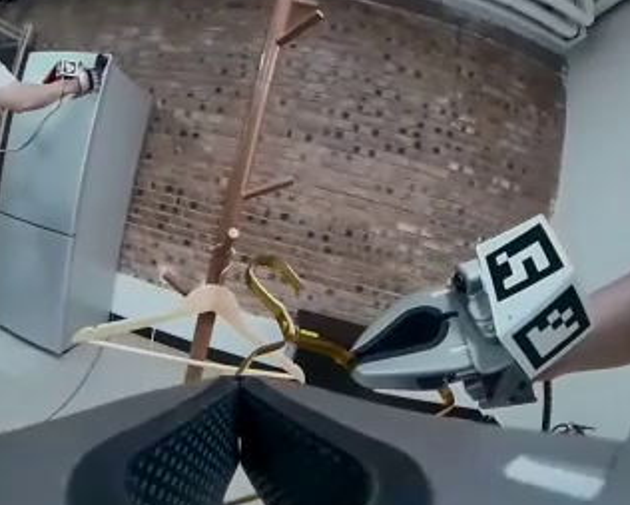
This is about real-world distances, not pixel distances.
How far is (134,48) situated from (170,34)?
0.26m

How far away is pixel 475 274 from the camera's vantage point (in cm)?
24.3

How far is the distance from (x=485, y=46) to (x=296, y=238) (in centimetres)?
170.1

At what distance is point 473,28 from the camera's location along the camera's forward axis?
1.61 metres

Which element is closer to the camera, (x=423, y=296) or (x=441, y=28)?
(x=423, y=296)

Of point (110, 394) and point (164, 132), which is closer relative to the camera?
point (110, 394)

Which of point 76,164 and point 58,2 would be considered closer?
point 76,164

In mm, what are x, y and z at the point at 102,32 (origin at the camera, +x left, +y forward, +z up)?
(1341, 1378, 1496)

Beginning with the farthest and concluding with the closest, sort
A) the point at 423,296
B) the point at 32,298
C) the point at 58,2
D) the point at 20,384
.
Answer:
the point at 58,2, the point at 32,298, the point at 20,384, the point at 423,296

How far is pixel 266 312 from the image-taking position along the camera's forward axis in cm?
175.5

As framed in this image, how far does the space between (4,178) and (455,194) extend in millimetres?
2413

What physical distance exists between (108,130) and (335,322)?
1542mm

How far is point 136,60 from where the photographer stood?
1445 millimetres

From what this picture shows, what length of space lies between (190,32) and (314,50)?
0.77 meters

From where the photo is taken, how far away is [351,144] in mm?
1647

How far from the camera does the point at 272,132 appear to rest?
1598 millimetres

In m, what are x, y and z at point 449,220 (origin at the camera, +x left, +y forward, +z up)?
(-0.786, 1.763, 0.175)

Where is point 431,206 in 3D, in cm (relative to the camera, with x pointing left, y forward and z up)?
(-67.3, 174.1, 25.3)

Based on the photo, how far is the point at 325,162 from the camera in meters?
1.65

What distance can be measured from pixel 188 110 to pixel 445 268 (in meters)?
1.77

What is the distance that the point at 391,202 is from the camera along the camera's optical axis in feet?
5.63

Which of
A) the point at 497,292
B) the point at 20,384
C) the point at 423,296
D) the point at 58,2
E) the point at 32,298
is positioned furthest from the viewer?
the point at 58,2

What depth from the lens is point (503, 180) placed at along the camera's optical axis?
176.2cm
